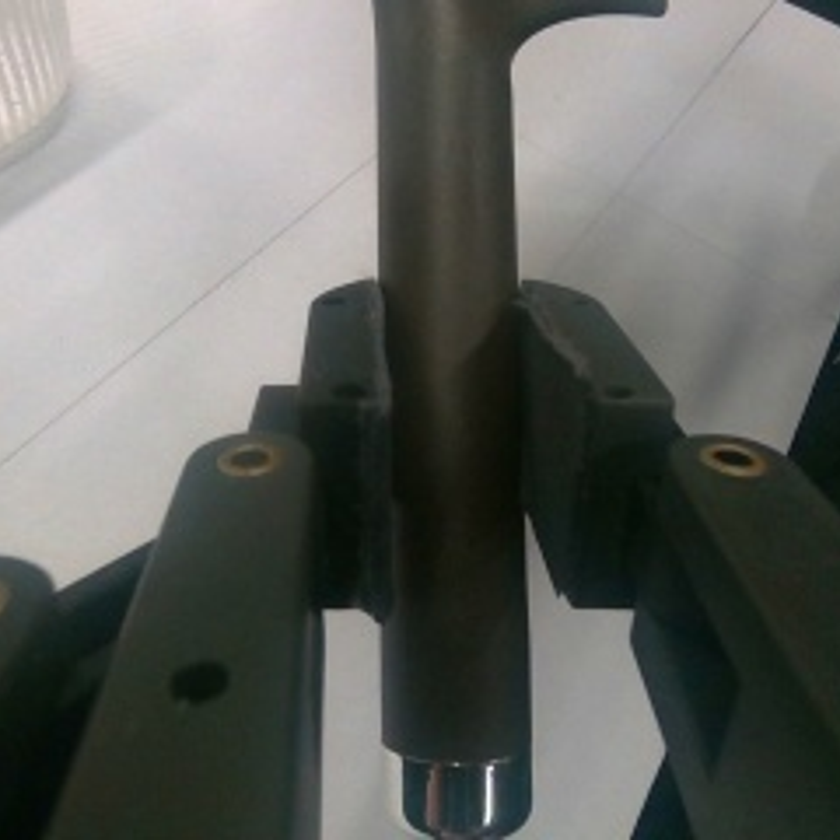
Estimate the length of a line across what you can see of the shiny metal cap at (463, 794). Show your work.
Physical size ≈ 1.8 cm
Edges: (400, 794), (530, 794)
Apparent size = 530 - 400 = 130 px
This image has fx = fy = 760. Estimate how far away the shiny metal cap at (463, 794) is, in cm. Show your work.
Distance = focal length × physical size / apparent size = 760 × 1.8 / 130 = 10.5 cm
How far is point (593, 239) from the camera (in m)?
0.321
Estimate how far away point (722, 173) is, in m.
0.363
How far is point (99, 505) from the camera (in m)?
0.220
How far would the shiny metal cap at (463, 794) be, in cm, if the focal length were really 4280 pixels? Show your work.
Distance = focal length × physical size / apparent size = 4280 × 1.8 / 130 = 59.3 cm
